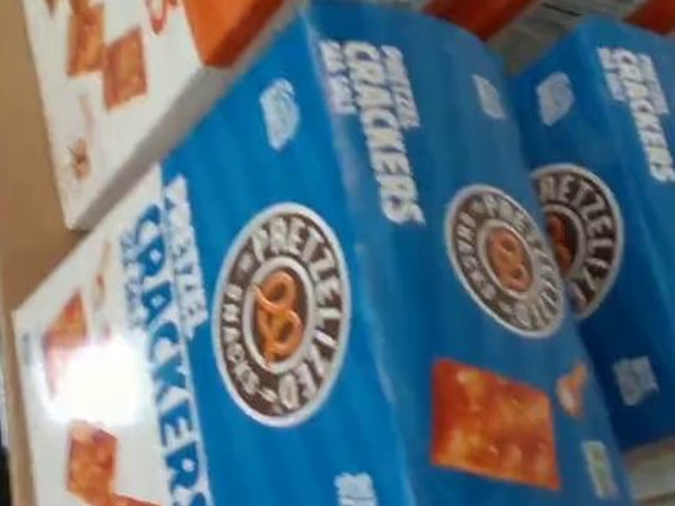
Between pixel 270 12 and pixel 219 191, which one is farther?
pixel 270 12

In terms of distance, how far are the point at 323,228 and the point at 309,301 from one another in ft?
0.060

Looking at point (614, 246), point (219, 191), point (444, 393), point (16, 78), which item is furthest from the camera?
point (16, 78)

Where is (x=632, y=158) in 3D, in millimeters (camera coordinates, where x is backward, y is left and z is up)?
(-301, -93, 30)

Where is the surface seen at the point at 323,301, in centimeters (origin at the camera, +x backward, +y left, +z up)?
(-22.1, 0.3, -1.2)

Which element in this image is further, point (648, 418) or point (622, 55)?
point (622, 55)

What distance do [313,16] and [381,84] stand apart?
2.5cm

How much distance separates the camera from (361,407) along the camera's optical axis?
20.4 centimetres

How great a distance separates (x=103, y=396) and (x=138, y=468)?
34 millimetres

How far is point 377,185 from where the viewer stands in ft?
0.718

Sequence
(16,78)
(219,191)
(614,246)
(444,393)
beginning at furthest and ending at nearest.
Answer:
(16,78)
(614,246)
(219,191)
(444,393)

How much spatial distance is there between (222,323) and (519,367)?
0.273ft

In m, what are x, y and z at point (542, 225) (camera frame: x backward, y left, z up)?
(-0.252, -0.055, 0.007)

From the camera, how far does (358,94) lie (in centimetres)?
22.9

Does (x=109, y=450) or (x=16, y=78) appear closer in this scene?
(x=109, y=450)

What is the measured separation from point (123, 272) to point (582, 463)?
16.0 cm

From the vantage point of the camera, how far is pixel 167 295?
0.277 metres

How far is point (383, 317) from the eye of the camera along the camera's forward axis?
0.206 meters

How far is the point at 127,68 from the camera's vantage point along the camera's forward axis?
36.5 centimetres

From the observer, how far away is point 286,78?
241 mm

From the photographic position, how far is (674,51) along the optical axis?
0.342 metres

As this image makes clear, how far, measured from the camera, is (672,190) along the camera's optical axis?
0.302 m

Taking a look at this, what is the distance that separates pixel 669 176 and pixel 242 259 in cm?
14.5
